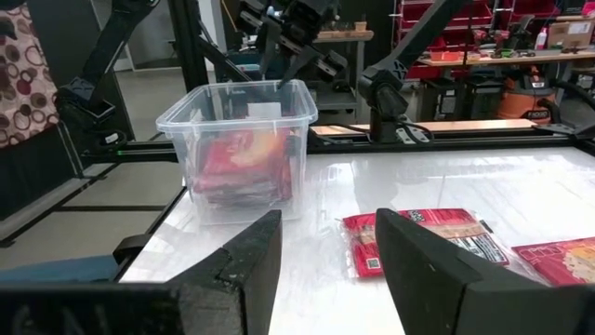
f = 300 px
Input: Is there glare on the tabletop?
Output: Yes, the glossy white tabletop shows bright reflections.
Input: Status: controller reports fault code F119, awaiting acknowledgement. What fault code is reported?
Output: The reported fault code is F119.
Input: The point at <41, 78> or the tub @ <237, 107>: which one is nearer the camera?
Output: the tub @ <237, 107>
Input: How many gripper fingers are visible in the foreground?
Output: Two gripper fingers are visible in the foreground.
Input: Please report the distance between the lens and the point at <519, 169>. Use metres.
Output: 0.50 metres
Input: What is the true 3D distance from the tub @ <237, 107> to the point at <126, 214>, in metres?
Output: 1.79 metres
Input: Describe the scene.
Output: A gripper's dark fingers reach over a shiny white tabletop that holds a clear plastic container and red packages. Black robot arms are mounted around the table. Behind it is a workshop area with benches, shelves and assorted equipment.
